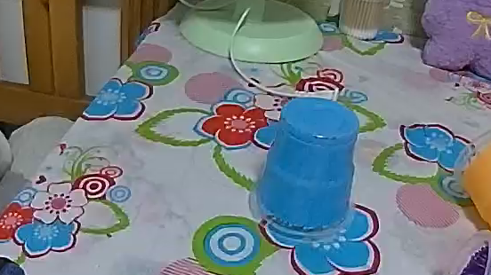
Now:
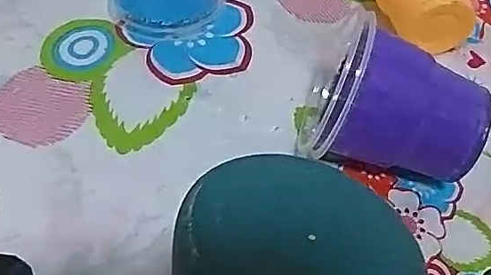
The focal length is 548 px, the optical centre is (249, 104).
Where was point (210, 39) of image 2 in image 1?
[343, 242]
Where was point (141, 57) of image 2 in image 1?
[286, 257]
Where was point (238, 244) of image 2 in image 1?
moved
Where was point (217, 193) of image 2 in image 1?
moved
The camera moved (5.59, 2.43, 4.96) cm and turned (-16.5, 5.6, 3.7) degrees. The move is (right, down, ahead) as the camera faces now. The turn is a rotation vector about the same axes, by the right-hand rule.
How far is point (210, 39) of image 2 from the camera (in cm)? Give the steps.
Same point in image 1: (343, 242)
Lens distortion: too large to triangulate
Depth by eye ≈ 34.0 cm
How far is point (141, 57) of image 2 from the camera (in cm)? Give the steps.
Same point in image 1: (286, 257)
Lens distortion: small
Corrected for the turn = (286, 257) rotated by (16.5, -5.6, -3.7) degrees = (236, 94)
Disparity in x = 236 - 141 = 95 px
Pixels from centre = 236 - 249 = -13 px
Depth = (focal length * move right - pixels from centre * move ahead) / disparity = (548 * 5.59 - (-13) * 4.96) / 95 = (3063.32 - (-64.48)) / 95 = 3127.8 / 95 = 32.9 cm
